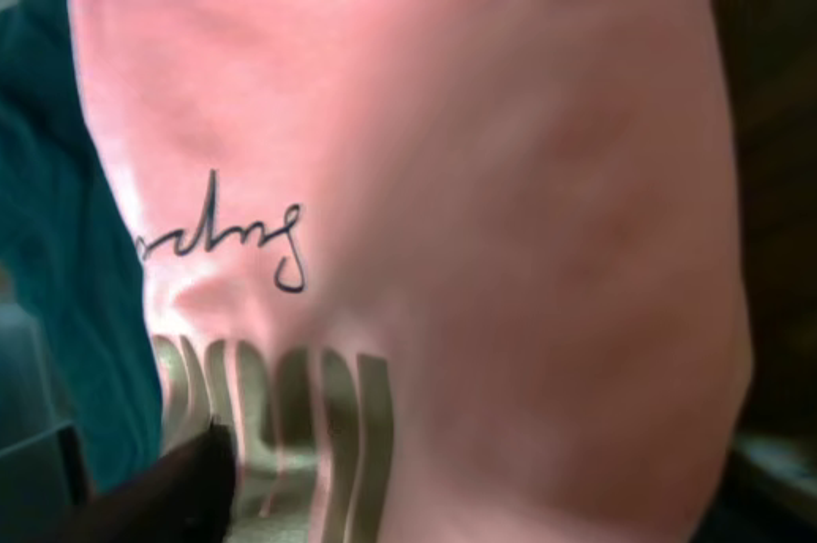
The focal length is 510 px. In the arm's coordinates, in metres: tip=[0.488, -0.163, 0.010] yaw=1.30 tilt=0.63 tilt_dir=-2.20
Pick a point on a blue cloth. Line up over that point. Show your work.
Blue cloth: at (38, 221)
Spot straight below the gripper: (441, 469)
Gap right in the picture ≈ -0.158 m
Gap up in the picture ≈ 0.037 m
Picture right, in the arm's axes = (cos(yaw), sin(yaw)) = (cos(1.30), sin(1.30)) = (0.267, 0.964)
Picture up, in the arm's axes = (-sin(yaw), cos(yaw)) = (-0.964, 0.267)
Move = gap right · picture right + gap up · picture up = -0.158 · (0.267, 0.964) + 0.037 · (-0.964, 0.267) = (-0.078, -0.142) m
New position = tip + move = (0.488, -0.163) + (-0.078, -0.142) = (0.410, -0.305) m
Length of the move = √((-0.078)² + (-0.142)²) = 0.162 m
Lined up to begin with (within 0.02 m)? 0.162 ≥ 0.02, so no
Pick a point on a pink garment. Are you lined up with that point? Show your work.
Pink garment: at (466, 150)
Spot straight below the gripper: (441, 469)
Gap right in the picture ≈ 0.005 m
Gap up in the picture ≈ 0.057 m
Picture right, in the arm's axes = (cos(yaw), sin(yaw)) = (cos(1.30), sin(1.30)) = (0.267, 0.964)
Picture up, in the arm's axes = (-sin(yaw), cos(yaw)) = (-0.964, 0.267)
Move = gap right · picture right + gap up · picture up = 0.005 · (0.267, 0.964) + 0.057 · (-0.964, 0.267) = (-0.054, 0.020) m
New position = tip + move = (0.488, -0.163) + (-0.054, 0.020) = (0.434, -0.143) m
Length of the move = √((-0.054)² + 0.020²) = 0.058 m
Lined up (within 0.02 m)? 0.058 ≥ 0.02, so no
